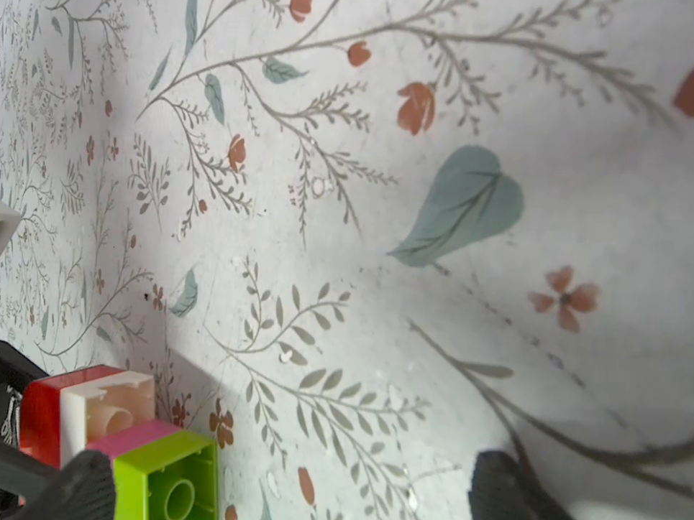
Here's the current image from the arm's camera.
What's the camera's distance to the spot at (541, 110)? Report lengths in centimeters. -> Around 9 centimeters.
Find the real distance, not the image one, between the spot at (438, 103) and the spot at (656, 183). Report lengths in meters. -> Around 0.04 meters.
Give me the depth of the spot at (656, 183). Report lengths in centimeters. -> Around 8 centimeters.
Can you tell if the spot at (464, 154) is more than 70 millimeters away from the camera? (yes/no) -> Yes.
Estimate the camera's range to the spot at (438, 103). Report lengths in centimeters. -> Around 11 centimeters.
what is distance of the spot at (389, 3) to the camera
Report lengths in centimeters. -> Around 12 centimeters.
